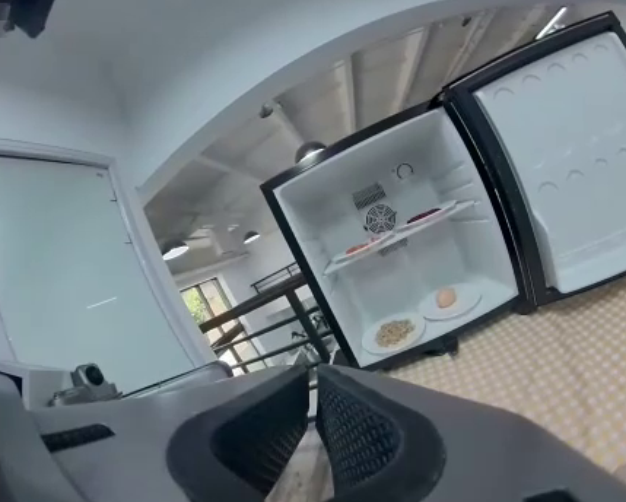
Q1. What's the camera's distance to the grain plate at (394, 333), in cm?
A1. approx. 46.5 cm

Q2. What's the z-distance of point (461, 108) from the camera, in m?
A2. approx. 0.311 m

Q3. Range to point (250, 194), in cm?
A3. approx. 448.7 cm

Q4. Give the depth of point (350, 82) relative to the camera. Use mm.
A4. approx. 3248 mm

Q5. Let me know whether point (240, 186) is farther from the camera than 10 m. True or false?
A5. false

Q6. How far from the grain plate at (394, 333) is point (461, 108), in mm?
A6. approx. 471 mm

